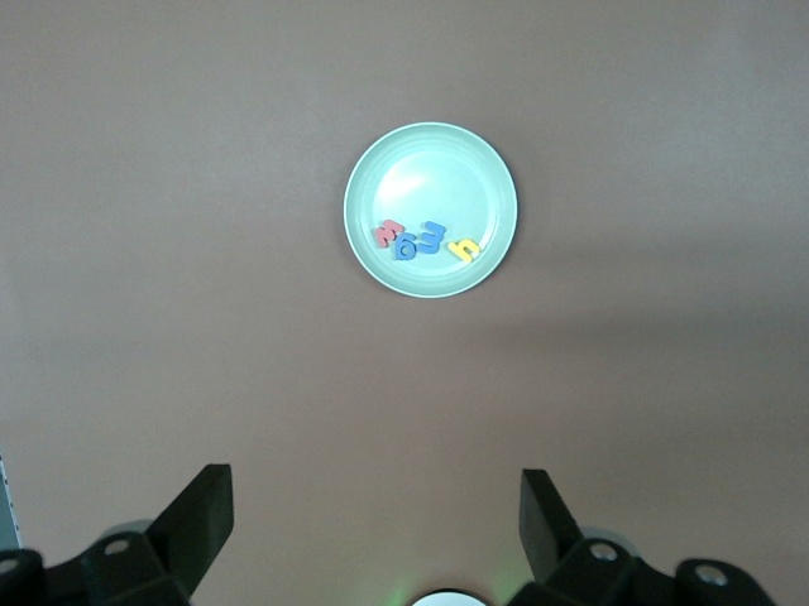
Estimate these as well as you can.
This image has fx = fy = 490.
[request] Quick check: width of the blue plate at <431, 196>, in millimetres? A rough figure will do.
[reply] 198
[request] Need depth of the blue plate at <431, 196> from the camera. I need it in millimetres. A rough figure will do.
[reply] 579
